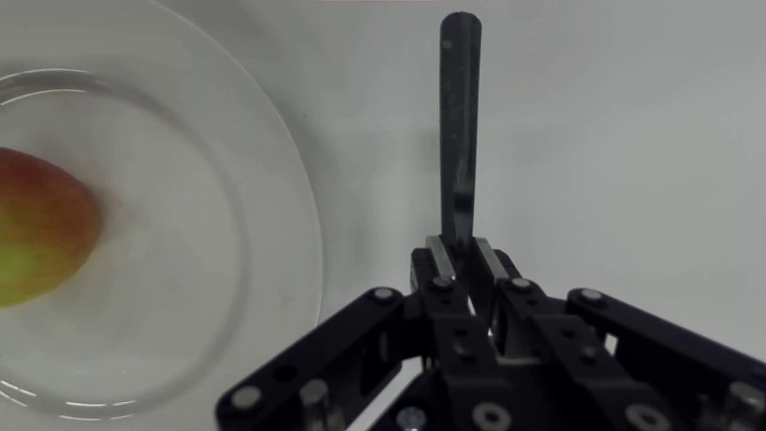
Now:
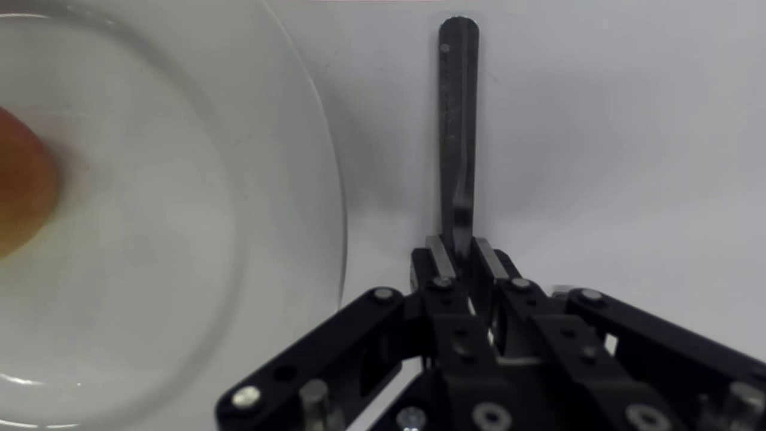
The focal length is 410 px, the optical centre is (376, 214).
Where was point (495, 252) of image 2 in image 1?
on the gripper
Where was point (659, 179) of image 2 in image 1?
[570, 198]
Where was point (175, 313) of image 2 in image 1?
[196, 316]
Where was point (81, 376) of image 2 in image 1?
[125, 367]
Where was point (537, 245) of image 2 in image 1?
hidden
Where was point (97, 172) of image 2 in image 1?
[129, 208]
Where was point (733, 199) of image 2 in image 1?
[629, 211]
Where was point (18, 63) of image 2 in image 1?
[63, 126]
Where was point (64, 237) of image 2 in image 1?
[106, 260]
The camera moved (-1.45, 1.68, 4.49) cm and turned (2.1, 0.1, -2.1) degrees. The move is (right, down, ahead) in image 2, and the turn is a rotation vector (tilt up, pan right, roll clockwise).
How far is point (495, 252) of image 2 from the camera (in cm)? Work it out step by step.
Match in image 1: it moves with the camera, so can't triangulate
Depth ≈ 15.0 cm
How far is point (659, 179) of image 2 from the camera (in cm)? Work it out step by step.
Match in image 1: (570, 198)
Lens distortion: small
Without the rotation = (570, 198) rotated by (-2.1, -0.1, 2.1) degrees = (569, 220)
Shift in x = 569 − 659 = -90 px
Pixels from centre = 569 − 376 = 193 px
Depth = (focal length × move right − pixels from centre × move ahead) / shift = (410 × (-1.45) − 193 × 4.49) / (-90) = (-594.5 − 866.57) / (-90) = -1461.07 / (-90) = 16.2 cm
